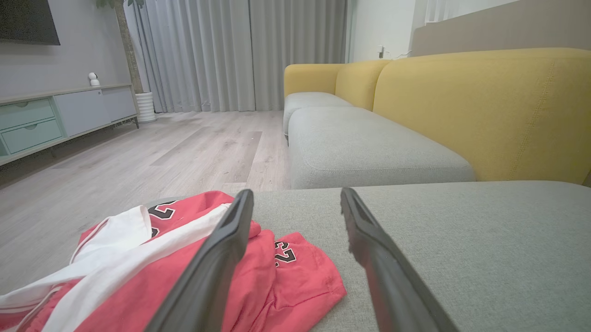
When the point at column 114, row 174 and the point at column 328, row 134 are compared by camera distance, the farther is the point at column 114, row 174.
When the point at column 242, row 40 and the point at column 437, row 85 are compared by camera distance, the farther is the point at column 242, row 40.
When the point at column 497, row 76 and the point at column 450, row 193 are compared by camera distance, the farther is the point at column 497, row 76.
